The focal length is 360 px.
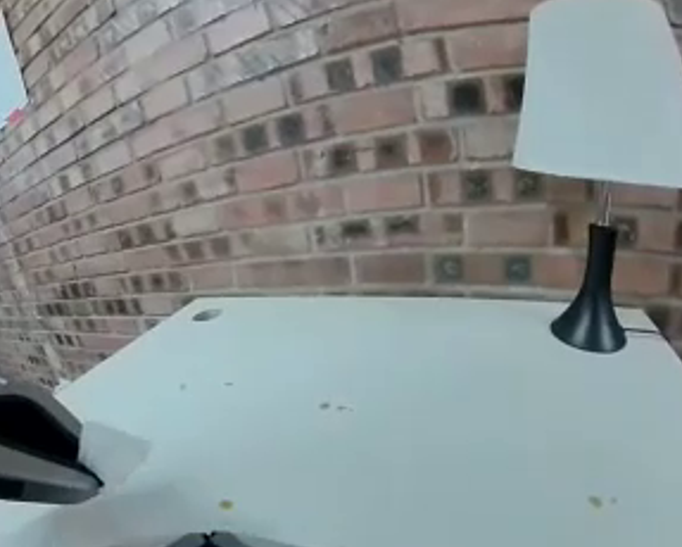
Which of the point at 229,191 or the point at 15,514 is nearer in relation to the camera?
the point at 15,514

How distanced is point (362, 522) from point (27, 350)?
169.4 centimetres

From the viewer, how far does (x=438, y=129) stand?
54.0cm

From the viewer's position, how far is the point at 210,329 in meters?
0.58

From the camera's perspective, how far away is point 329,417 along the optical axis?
0.34 metres

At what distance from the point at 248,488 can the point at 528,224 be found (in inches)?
20.14

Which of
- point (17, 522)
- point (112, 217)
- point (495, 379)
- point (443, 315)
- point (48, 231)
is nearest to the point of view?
point (17, 522)

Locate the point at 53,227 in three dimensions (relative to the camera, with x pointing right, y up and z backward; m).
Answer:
(-0.807, 0.181, -0.836)

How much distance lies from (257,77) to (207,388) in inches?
19.76

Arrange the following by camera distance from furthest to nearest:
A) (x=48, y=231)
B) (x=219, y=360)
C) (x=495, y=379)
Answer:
(x=48, y=231) > (x=219, y=360) > (x=495, y=379)

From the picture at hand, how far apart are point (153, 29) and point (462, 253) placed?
66.8 centimetres

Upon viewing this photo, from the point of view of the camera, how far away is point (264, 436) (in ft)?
1.03

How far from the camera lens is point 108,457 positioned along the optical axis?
167 mm

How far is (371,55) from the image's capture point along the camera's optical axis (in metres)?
0.53

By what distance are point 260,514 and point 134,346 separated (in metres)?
0.45

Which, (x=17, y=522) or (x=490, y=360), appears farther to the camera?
(x=490, y=360)

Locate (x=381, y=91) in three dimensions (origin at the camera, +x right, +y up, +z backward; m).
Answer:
(0.069, 0.264, -0.543)

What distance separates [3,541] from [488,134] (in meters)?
0.74

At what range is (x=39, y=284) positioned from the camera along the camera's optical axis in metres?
0.97

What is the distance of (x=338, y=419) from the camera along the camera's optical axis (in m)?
0.34

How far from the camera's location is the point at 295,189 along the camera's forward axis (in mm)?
625

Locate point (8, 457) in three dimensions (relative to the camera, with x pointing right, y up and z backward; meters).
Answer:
(-0.183, -0.100, -0.125)

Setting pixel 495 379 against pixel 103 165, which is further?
pixel 103 165
